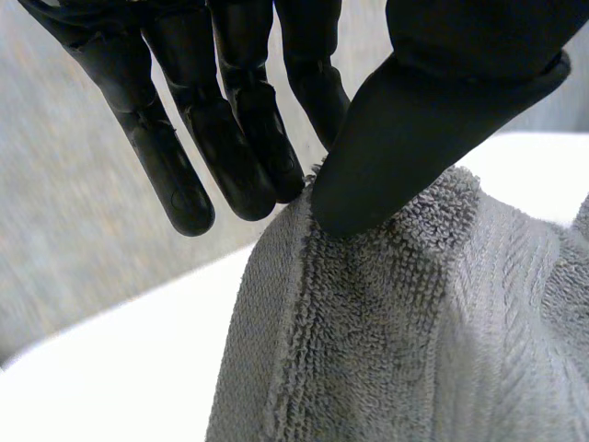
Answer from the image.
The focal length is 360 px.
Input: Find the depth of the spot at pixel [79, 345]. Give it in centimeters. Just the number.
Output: 59.8
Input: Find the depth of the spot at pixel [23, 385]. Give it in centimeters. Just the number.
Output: 54.0
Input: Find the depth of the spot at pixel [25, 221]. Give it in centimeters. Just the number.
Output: 59.1
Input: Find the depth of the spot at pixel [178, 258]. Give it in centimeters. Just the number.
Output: 70.6
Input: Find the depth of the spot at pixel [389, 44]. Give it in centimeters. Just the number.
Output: 77.6
